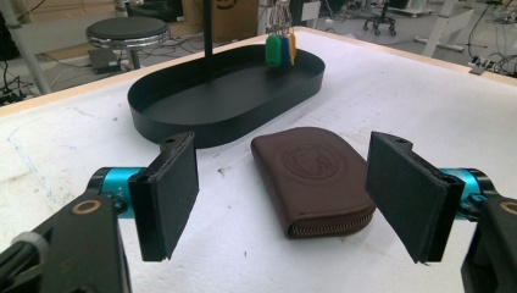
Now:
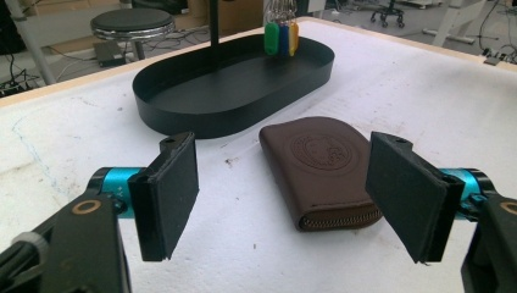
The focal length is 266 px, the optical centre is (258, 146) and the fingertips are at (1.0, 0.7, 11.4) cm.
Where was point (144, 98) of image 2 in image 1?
[138, 108]
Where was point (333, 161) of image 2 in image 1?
[321, 171]
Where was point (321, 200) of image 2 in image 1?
[309, 209]
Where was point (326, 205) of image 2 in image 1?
[313, 214]
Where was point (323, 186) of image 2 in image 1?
[311, 194]
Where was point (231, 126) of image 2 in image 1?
[224, 136]
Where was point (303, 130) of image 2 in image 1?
[292, 139]
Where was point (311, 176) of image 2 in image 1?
[300, 185]
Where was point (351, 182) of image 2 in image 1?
[338, 191]
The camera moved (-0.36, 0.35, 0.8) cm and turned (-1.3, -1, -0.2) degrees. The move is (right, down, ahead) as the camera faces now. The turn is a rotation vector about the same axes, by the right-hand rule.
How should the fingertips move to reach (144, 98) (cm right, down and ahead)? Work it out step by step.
In image 1: (138, 108)
Lens distortion: small
Without the rotation = (138, 108) rotated by (1.3, 1, 0.2) degrees = (143, 102)
Disparity in y = 102 - 98 = 4 px, too small to triangulate
Depth by eye ≈ 31.2 cm
Right of the camera = (x - centre x) · depth / focal length = (144 - 258) · 31.2 / 266 = -13.4 cm
Down from the camera = (y - centre y) · depth / focal length = (98 - 146) · 31.2 / 266 = -5.6 cm
Offset = (right, down, depth) - fingertips = (-13.4, -5.6, 31.2) - (1.0, 0.7, 11.4) = (-14.4, -6.3, 19.8) cm
If I closed now, would that point be between the fingertips? no
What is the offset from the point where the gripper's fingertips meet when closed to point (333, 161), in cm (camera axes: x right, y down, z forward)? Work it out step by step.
In image 1: (321, 171)
Lens distortion: small
Without the rotation = (321, 171) rotated by (1.3, 1, 0.2) degrees = (326, 165)
Disparity in x = 326 - 333 = -7 px, too small to triangulate
Depth by eye ≈ 20.6 cm
Right of the camera = (x - centre x) · depth / focal length = (333 - 258) · 20.6 / 266 = 5.8 cm
Down from the camera = (y - centre y) · depth / focal length = (161 - 146) · 20.6 / 266 = 1.2 cm
Offset = (right, down, depth) - fingertips = (5.8, 1.2, 20.6) - (1.0, 0.7, 11.4) = (4.8, 0.5, 9.2) cm
If I closed now, would that point be between the fingertips? no
